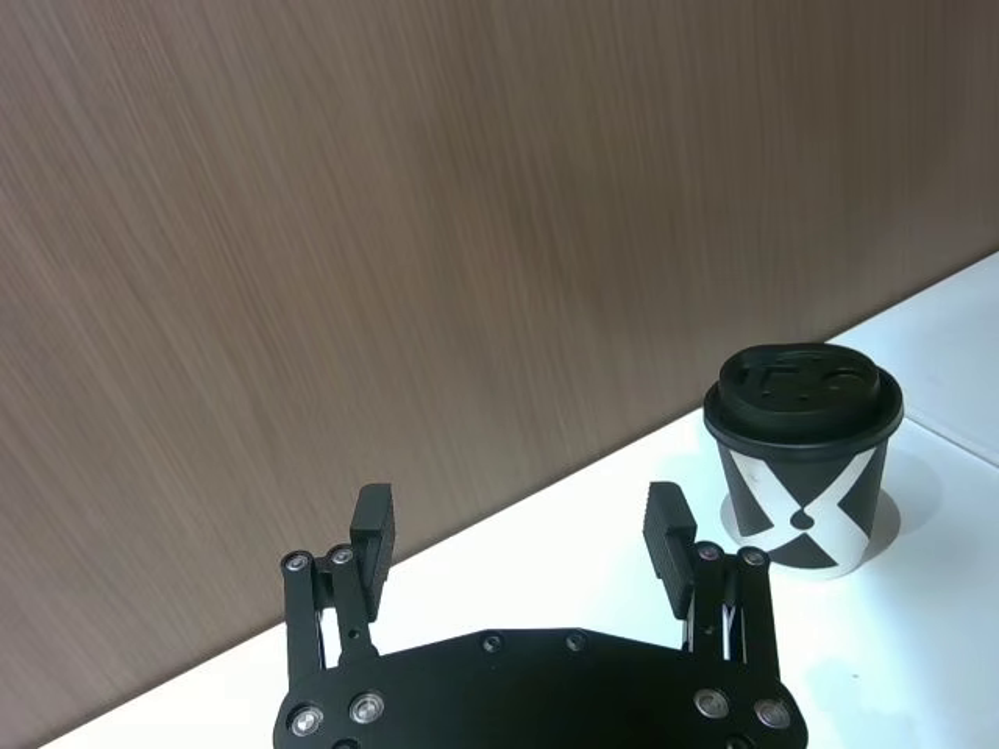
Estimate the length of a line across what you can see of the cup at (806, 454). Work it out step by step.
Actual span ≈ 8.2 cm
Endpoints: (708, 429), (882, 474)
Span in the image = √((882 - 708)² + (474 - 429)²) = 180 px
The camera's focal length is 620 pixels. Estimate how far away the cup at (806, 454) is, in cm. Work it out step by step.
Distance = focal length × actual span / span in the image = 620 × 8.2 / 180 = 28.2 cm
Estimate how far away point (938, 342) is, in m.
0.494
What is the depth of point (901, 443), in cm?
39.9
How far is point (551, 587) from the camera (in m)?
0.365
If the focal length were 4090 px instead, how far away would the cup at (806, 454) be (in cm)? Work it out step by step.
Distance = focal length × actual span / span in the image = 4090 × 8.2 / 180 = 186.3 cm
